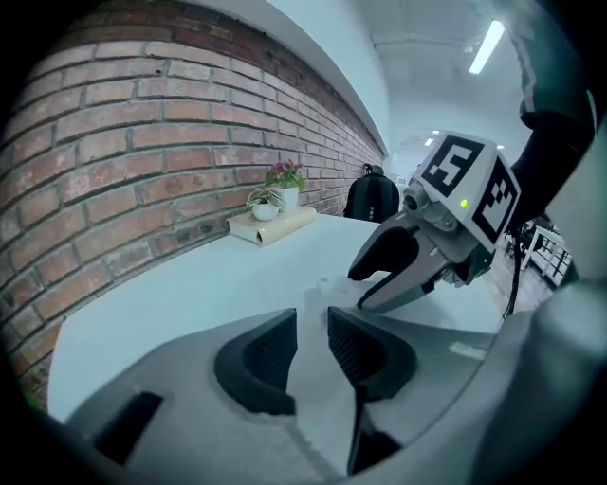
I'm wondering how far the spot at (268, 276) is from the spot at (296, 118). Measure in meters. 0.613 meters
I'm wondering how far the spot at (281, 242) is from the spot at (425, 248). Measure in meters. 0.275 meters
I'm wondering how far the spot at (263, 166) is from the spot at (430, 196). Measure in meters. 0.457 meters
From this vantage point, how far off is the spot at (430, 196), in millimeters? 107 millimeters
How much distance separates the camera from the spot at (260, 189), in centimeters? 30.6 centimeters
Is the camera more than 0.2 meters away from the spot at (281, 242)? yes
